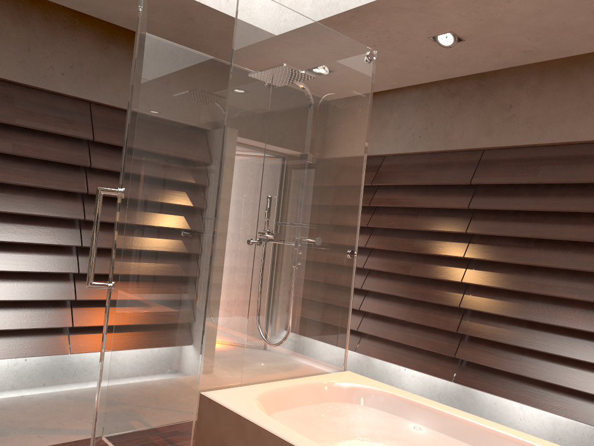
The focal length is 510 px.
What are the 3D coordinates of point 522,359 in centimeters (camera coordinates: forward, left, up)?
(357, -157, -95)

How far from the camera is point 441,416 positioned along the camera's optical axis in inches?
85.8

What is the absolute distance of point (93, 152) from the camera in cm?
371

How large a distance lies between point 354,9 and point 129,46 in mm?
1840

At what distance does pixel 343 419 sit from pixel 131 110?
155 centimetres

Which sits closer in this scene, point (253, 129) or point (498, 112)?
point (253, 129)

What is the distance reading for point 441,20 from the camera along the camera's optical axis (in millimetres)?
2974

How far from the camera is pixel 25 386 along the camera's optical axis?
3.59 metres

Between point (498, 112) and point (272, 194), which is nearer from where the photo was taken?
point (272, 194)

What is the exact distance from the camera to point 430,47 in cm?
339

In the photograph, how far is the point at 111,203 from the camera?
3.83 metres

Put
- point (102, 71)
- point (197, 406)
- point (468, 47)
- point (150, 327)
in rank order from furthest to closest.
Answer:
point (102, 71), point (468, 47), point (150, 327), point (197, 406)

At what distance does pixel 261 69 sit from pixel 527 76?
7.92ft

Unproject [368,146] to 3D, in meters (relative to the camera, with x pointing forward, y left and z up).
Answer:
(4.84, -0.67, 0.72)

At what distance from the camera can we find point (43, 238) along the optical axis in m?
3.47

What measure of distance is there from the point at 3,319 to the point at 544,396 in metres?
3.60

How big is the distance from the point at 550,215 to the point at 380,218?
1.44 metres

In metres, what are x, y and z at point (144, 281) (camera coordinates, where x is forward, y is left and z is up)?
(2.88, 0.85, -0.33)

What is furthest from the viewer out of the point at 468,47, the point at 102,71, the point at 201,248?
the point at 102,71

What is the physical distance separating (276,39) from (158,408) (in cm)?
213

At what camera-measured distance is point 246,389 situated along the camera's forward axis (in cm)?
219

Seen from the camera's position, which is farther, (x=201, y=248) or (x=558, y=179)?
(x=558, y=179)

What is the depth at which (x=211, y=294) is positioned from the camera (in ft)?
6.99
